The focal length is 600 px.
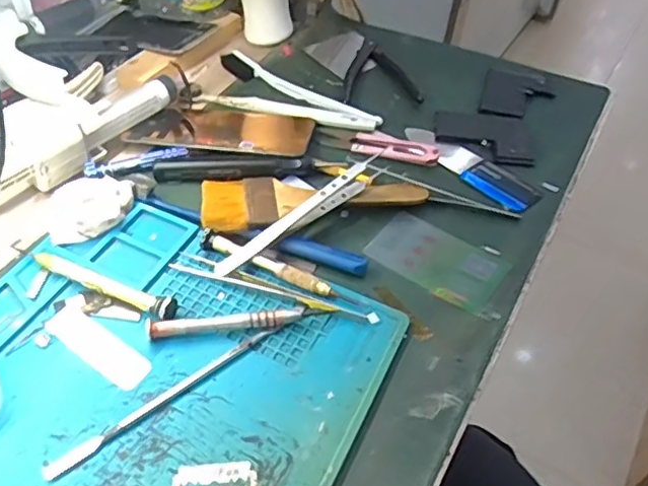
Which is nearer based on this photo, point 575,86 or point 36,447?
point 36,447

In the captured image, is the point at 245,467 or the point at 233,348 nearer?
the point at 245,467

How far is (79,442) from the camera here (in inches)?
12.23

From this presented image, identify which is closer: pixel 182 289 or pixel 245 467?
pixel 245 467

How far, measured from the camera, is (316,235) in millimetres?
429

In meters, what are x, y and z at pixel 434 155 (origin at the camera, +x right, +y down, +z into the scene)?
(0.086, -0.069, 0.486)

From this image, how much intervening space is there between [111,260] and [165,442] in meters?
0.138

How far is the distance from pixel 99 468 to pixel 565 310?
141.1 centimetres

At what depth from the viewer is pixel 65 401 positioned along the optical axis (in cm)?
32.6

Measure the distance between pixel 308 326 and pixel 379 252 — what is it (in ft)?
0.266

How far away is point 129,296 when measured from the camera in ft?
1.203

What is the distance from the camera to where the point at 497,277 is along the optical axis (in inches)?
16.18

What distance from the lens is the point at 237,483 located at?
11.96 inches

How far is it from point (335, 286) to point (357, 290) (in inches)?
0.58

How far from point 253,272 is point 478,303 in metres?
0.145

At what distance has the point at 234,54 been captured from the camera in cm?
57.4

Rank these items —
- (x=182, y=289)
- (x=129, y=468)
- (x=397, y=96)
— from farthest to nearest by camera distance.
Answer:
(x=397, y=96), (x=182, y=289), (x=129, y=468)

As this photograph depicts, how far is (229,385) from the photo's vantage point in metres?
0.342

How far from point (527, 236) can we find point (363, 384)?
0.554ft

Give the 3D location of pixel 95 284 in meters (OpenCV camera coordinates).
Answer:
(-0.147, 0.027, 0.374)

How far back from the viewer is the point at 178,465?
30.8cm

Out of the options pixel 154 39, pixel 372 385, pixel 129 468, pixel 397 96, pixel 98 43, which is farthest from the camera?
pixel 154 39

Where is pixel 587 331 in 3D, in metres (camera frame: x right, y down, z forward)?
(0.623, 0.210, 1.525)
